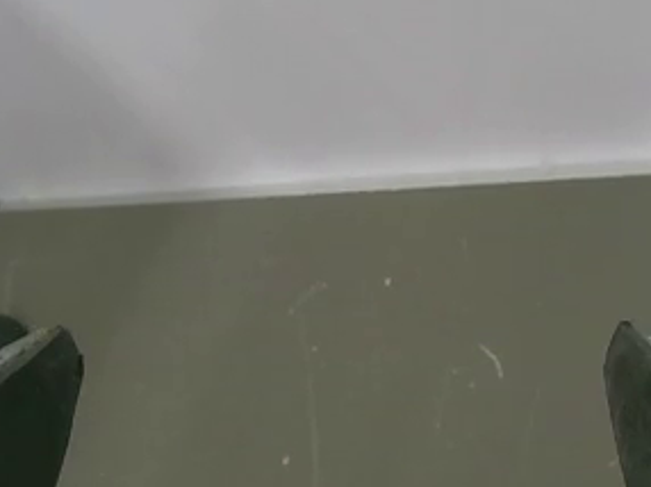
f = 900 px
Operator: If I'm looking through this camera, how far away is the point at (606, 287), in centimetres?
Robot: 70.7 centimetres
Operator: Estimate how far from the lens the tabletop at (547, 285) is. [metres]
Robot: 0.731 metres
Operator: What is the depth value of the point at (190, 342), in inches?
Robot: 32.8 inches
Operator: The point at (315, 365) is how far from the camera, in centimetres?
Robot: 76.1 centimetres
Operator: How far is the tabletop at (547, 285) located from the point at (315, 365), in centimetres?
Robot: 20.6 centimetres
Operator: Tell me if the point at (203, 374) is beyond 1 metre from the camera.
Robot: No
